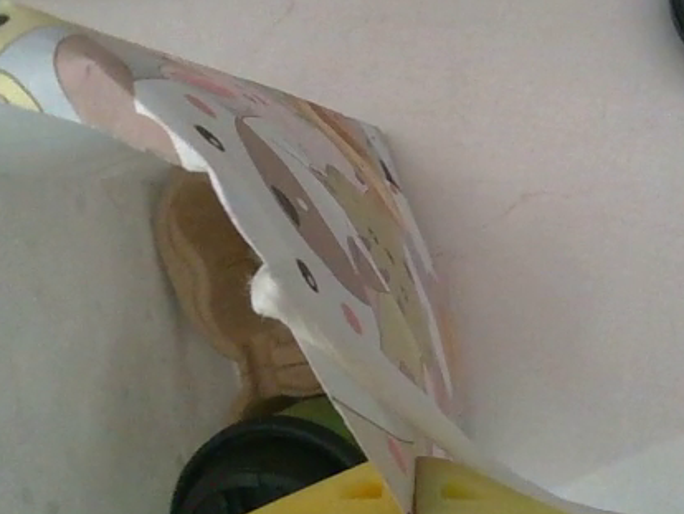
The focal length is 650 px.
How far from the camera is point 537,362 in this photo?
12.72 inches

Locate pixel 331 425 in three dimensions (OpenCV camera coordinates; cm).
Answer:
(-0.4, 6.8, 26.2)

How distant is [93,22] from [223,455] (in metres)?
0.280

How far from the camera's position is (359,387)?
0.261ft

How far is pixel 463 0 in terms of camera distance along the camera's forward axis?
0.330 metres

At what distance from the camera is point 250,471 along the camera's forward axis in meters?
0.232

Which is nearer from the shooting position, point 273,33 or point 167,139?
point 167,139

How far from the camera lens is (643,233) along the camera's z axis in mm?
306

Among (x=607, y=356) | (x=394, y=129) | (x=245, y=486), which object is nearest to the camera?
(x=245, y=486)

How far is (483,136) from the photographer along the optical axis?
0.329 metres

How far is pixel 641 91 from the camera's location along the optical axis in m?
0.305

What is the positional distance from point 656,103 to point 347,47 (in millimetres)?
161

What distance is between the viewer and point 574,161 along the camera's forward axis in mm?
315

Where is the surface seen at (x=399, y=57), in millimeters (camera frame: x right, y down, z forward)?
(30, -105, 341)

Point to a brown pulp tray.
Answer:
[205, 258]

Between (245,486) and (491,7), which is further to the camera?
(491,7)

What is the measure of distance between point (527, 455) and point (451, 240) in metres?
0.117

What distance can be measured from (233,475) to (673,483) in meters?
0.216
